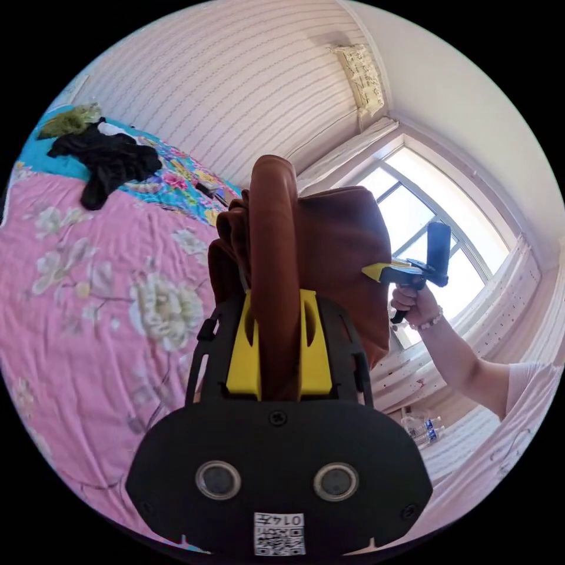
Can you tell how far point (x=332, y=173) is from the camera in feet?
Answer: 6.1
How far away does point (x=179, y=340) sit from the point where this was shot in feet?
Answer: 1.0
how far between point (x=282, y=145) and point (x=146, y=265)
Answer in feet.
Answer: 6.9
Checking: how far is point (x=146, y=265) from my camera right now in feet?
Answer: 1.1
Estimate how far from the lens point (x=229, y=157) is. Answer in feet.
Answer: 4.8
